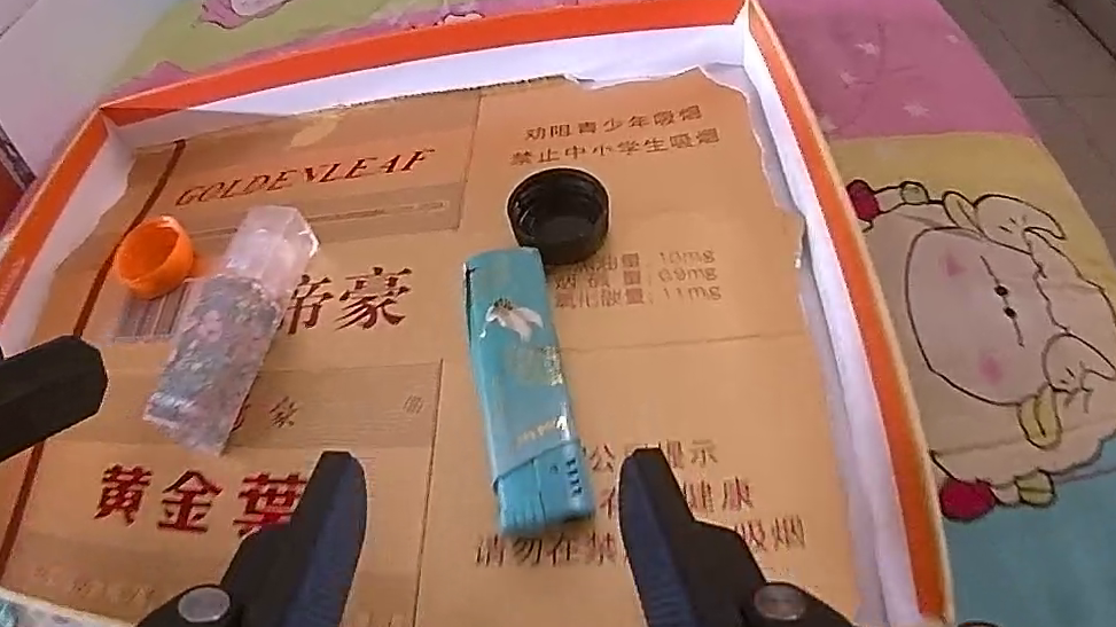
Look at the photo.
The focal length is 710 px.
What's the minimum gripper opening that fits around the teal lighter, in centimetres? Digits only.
2.2
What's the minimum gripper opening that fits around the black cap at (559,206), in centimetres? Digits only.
2.9
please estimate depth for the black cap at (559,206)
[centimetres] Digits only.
21.0
